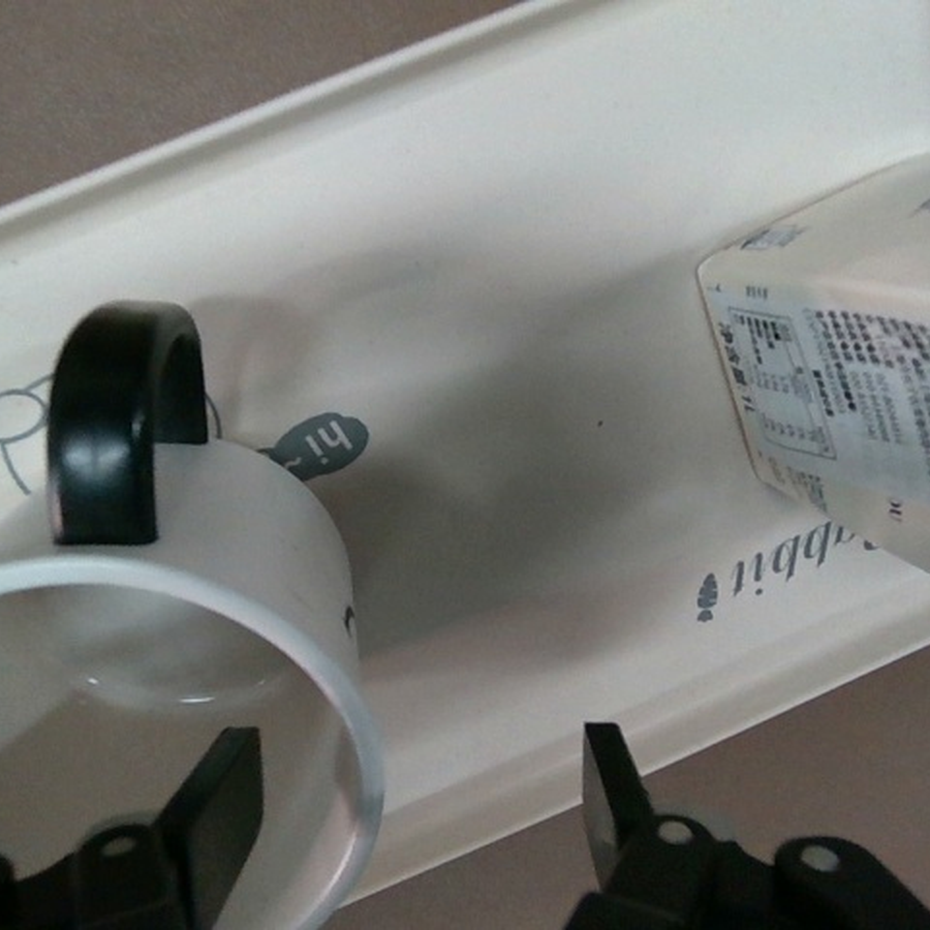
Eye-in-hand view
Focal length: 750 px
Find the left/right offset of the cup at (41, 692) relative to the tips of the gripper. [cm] left 10.0 cm
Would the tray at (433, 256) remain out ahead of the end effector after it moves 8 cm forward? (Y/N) N
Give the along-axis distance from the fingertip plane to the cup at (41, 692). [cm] 2.7 cm
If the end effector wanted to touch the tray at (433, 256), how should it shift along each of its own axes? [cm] right 0.1 cm, up 11.5 cm and forward 3.7 cm
